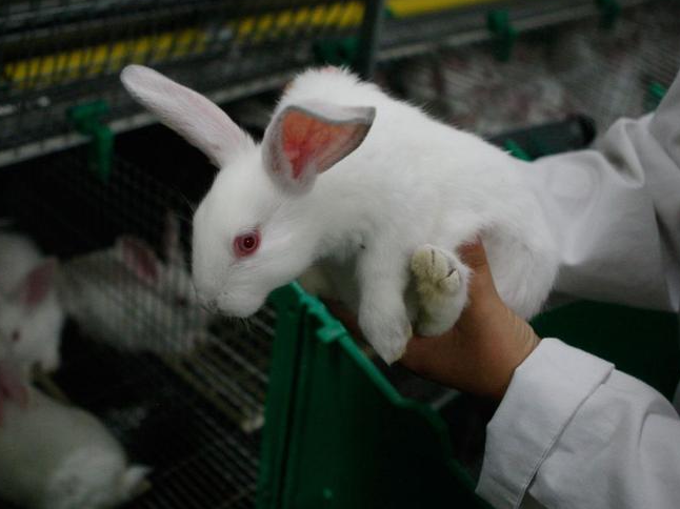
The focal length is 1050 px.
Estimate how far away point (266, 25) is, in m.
1.255
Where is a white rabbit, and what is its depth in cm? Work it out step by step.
Position in the image: (355, 205)
Edge pixels: (121, 79), (554, 262)
Apparent size = sqrt((554 - 121)^2 + (262 - 79)^2) = 470 px
Actual size ≈ 32.1 cm
Depth = focal length * actual size / apparent size = 1050 * 32.1 / 470 = 71.7 cm
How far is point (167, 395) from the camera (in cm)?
125.9
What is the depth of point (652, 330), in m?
0.949
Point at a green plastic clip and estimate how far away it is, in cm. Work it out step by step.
Position in the image: (96, 135)
Edge pixels: (85, 103), (107, 181)
Apparent size = sqrt((107 - 85)^2 + (181 - 103)^2) = 81 px
Actual size ≈ 8.2 cm
Depth = focal length * actual size / apparent size = 1050 * 8.2 / 81 = 106.3 cm
